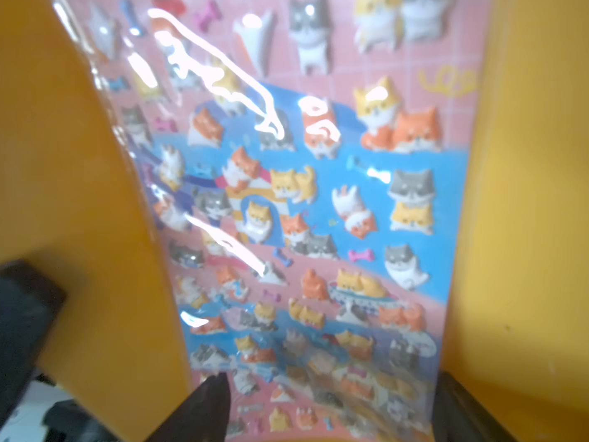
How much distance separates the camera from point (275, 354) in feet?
0.36

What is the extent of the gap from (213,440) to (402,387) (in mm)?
63

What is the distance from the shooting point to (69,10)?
0.07 meters

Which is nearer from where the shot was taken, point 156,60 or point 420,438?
point 156,60

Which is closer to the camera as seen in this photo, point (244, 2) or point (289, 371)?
point (244, 2)

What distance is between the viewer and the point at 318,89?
63 mm

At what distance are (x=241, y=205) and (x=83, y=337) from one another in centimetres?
5.9

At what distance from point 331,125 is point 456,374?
8.3cm

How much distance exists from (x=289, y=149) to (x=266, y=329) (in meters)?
0.07

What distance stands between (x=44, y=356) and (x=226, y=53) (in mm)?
89

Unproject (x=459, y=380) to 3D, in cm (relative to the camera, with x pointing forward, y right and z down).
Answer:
(8.4, 5.5, 4.9)

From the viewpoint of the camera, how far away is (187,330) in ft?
0.39

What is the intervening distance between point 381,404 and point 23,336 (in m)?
0.11

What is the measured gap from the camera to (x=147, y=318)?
4.15 inches

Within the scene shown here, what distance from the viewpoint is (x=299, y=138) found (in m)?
0.07

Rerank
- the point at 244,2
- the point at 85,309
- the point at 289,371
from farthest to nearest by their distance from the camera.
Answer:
1. the point at 289,371
2. the point at 85,309
3. the point at 244,2

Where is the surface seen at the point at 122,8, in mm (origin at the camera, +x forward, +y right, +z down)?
(70, -38, -45)

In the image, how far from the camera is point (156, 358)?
0.11 m

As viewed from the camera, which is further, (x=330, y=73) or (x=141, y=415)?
(x=141, y=415)

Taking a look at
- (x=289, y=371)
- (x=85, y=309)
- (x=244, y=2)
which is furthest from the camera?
(x=289, y=371)

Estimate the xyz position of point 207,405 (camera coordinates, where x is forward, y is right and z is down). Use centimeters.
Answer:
(8.2, -2.4, 4.9)

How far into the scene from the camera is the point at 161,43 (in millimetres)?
71

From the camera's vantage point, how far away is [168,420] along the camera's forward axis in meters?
0.07
